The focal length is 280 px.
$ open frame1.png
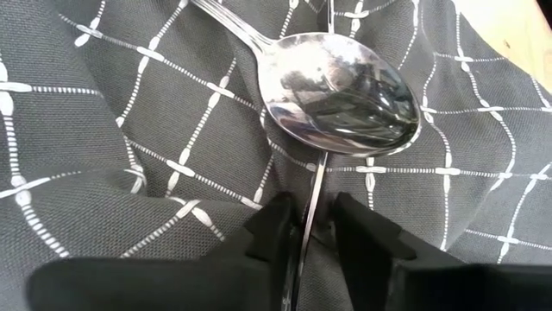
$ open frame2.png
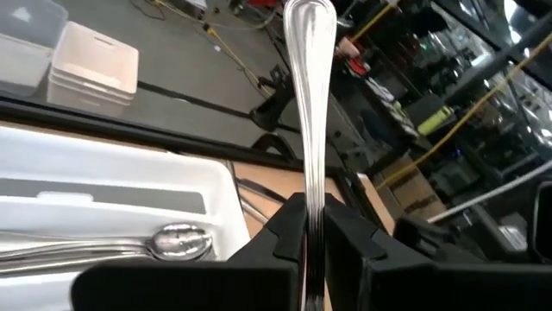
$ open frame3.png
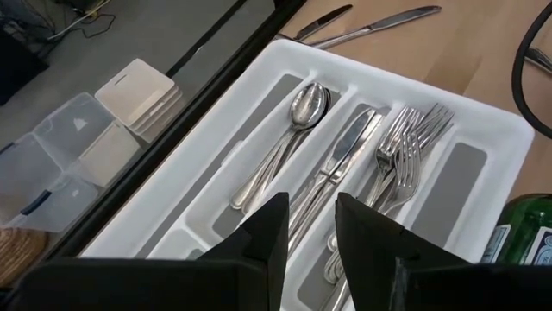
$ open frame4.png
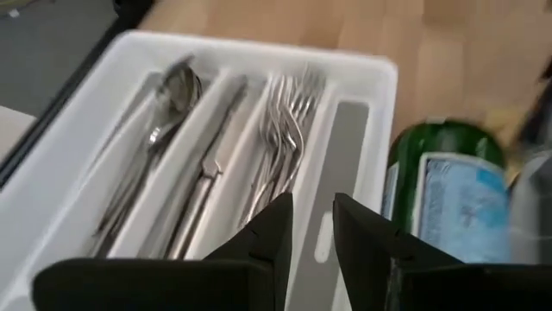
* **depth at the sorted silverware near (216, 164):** 0.261 meters
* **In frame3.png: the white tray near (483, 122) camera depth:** 0.280 meters
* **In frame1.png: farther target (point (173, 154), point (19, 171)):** Point (173, 154)
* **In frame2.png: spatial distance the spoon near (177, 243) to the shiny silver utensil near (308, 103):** 0.228 meters
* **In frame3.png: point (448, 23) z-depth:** 0.399 meters
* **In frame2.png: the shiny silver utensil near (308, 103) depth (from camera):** 0.100 meters
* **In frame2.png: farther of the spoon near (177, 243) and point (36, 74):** Point (36, 74)
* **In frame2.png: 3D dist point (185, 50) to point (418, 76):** 2.799 meters
